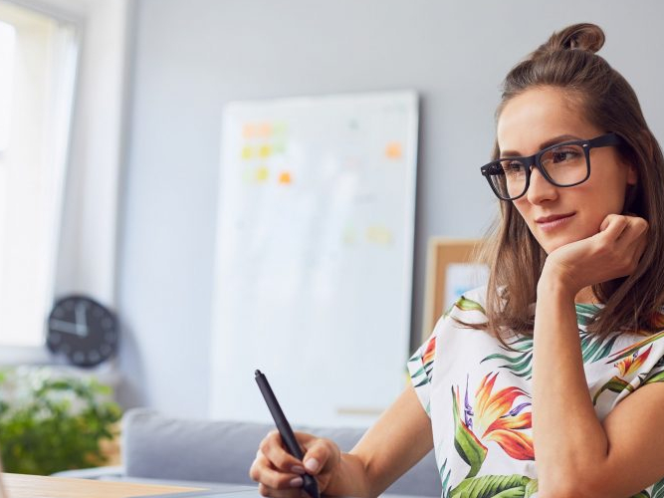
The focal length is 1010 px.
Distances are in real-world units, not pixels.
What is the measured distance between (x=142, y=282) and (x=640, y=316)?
4212mm

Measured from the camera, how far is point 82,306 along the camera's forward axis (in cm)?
516

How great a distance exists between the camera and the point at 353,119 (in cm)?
453

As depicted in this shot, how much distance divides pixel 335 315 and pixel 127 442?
2338 millimetres

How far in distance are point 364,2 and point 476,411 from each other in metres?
3.72

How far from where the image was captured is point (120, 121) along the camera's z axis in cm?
526

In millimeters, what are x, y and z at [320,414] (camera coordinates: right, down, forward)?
(-52, 732, 4479)

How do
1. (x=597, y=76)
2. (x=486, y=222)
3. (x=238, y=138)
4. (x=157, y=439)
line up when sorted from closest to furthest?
(x=597, y=76) → (x=157, y=439) → (x=486, y=222) → (x=238, y=138)

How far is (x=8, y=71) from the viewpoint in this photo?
507 cm

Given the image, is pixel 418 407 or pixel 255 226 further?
pixel 255 226

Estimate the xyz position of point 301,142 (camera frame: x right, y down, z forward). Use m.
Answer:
(-0.14, -0.49, 4.66)

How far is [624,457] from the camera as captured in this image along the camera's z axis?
1.00 metres

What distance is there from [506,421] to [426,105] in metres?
3.36

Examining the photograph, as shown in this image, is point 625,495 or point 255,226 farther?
point 255,226

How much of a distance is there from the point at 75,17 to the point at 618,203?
458 centimetres

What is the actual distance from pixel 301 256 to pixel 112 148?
1.30m

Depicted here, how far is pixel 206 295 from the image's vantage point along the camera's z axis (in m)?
4.94

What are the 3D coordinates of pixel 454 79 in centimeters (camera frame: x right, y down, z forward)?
(53, -74, 436)

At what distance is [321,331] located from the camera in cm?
452

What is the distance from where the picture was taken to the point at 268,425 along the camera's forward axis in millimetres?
2106

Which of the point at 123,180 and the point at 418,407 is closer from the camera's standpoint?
the point at 418,407

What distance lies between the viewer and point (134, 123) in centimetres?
529

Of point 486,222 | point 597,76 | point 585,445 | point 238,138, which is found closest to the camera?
point 585,445
